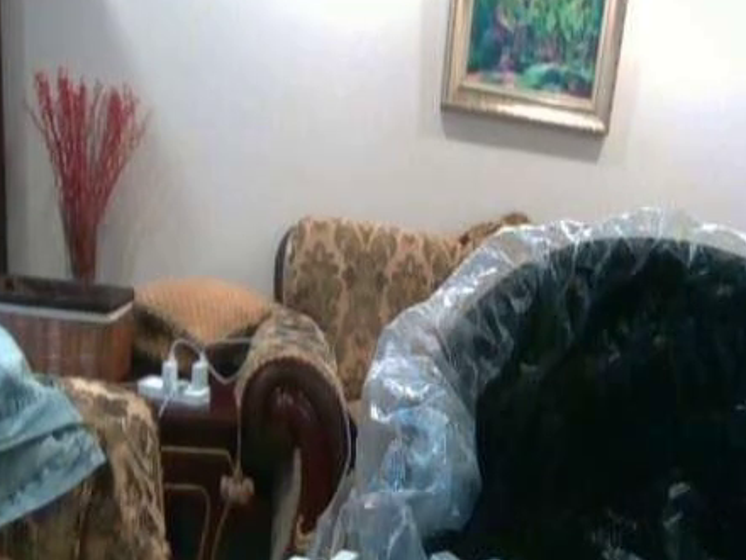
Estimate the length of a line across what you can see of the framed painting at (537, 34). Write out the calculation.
Actual size ≈ 80.1 cm
Endpoints: (449, 26), (621, 42)
Size in pixels = √((621 − 449)² + (42 − 26)²) = 173 px
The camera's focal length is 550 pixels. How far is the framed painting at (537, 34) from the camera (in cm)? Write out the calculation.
Depth = focal length × actual size / size in pixels = 550 × 80.1 / 173 = 254.7 cm
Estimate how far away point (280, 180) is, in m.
2.392
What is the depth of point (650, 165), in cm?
262.0
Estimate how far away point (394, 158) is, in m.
2.450
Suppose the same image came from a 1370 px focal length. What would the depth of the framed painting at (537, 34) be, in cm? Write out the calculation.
Depth = focal length × actual size / size in pixels = 1370 × 80.1 / 173 = 634.3 cm
